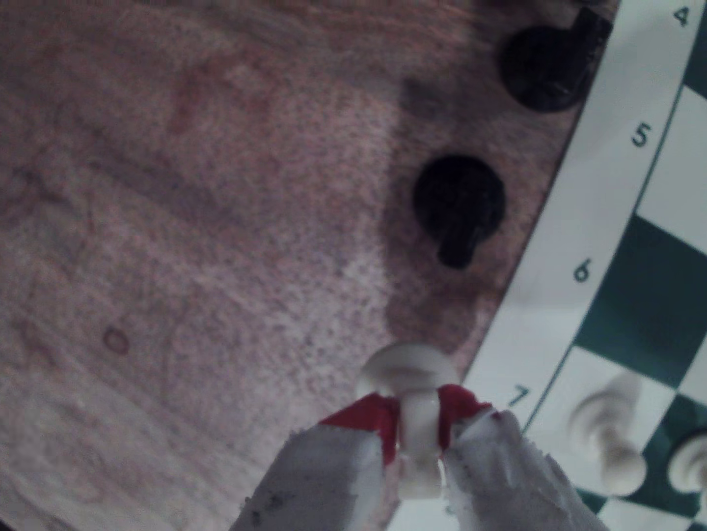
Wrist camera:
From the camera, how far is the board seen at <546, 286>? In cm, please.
14
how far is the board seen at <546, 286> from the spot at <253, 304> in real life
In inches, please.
3
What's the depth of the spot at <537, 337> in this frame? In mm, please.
144
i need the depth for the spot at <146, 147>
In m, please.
0.14
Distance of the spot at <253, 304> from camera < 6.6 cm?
No
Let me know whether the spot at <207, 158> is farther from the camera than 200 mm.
No
